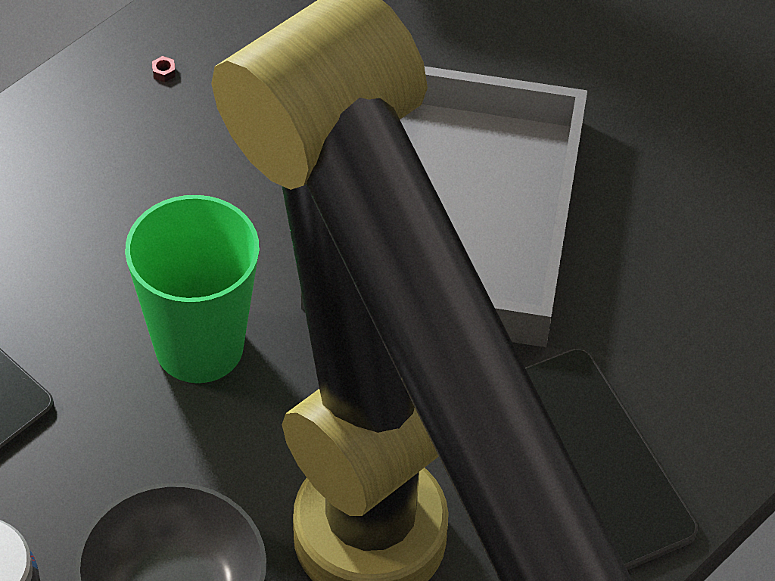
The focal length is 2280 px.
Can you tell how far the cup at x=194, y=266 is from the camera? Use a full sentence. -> The cup at x=194, y=266 sits 151 cm from the camera.
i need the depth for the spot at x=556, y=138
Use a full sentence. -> The depth of the spot at x=556, y=138 is 165 cm.
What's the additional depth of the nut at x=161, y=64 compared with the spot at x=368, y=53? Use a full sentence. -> The depth of the nut at x=161, y=64 exceeds that of the spot at x=368, y=53 by 55 cm.
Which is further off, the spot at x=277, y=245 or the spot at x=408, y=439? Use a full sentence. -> When the spot at x=277, y=245 and the spot at x=408, y=439 are compared by camera distance, the farther is the spot at x=277, y=245.
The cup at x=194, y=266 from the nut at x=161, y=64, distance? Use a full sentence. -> The distance from the cup at x=194, y=266 to the nut at x=161, y=64 is 22 cm.
